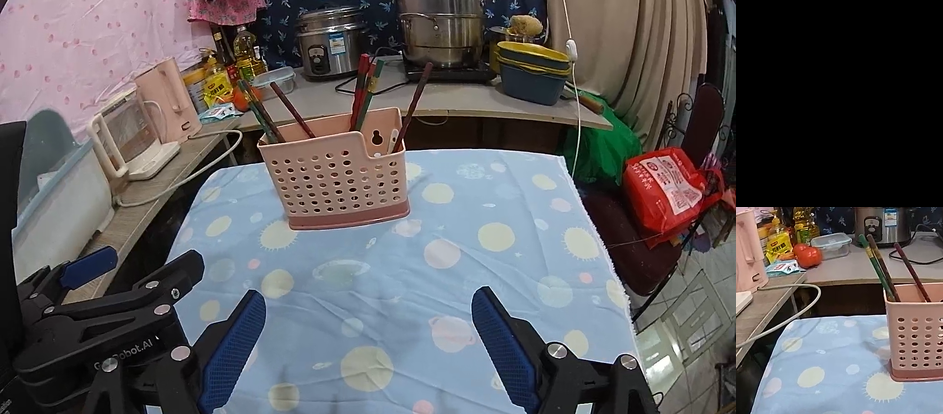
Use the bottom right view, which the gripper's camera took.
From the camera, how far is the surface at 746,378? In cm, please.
~58.9 cm
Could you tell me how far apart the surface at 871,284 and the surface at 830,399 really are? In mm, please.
~502 mm
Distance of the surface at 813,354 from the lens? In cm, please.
~46.6 cm
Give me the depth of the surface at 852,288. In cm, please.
~81.2 cm
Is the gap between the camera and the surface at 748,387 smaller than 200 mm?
no
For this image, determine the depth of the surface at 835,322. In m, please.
~0.556 m
